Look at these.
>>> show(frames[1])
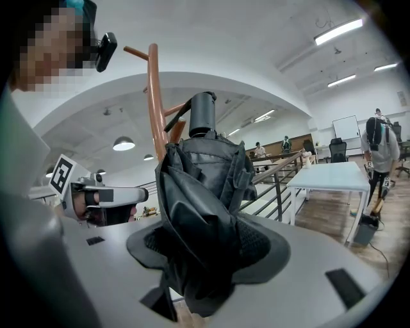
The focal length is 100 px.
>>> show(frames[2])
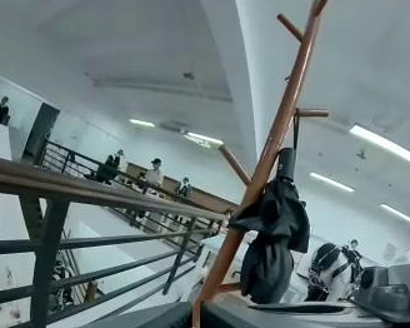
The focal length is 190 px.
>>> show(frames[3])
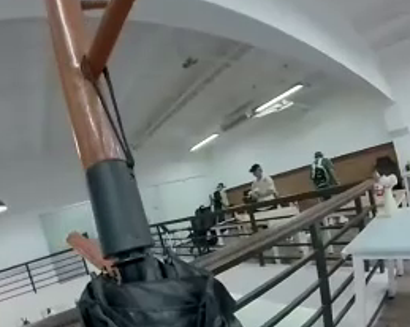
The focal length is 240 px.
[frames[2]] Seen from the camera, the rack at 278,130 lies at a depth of 37.5 cm.
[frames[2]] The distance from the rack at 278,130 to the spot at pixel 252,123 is 237.5 cm.
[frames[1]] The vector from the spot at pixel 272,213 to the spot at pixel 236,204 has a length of 154.2 cm.
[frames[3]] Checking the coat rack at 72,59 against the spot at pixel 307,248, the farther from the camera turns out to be the spot at pixel 307,248.
